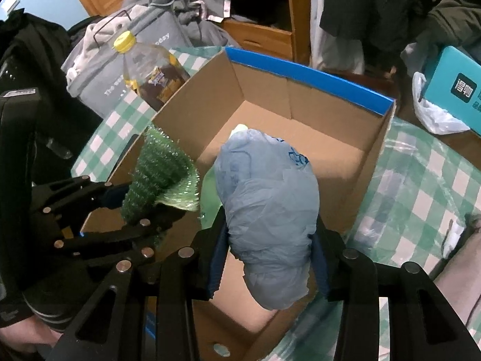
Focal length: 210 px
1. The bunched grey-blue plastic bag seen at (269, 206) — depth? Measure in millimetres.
It's roughly 91 millimetres from the lens.
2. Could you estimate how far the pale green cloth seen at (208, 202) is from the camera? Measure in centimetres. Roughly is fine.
The depth is 25 centimetres.
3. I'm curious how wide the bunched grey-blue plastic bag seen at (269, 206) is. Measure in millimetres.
I'd estimate 45 millimetres.
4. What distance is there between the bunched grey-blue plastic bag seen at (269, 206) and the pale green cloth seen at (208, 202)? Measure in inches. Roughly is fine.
That's roughly 7 inches.
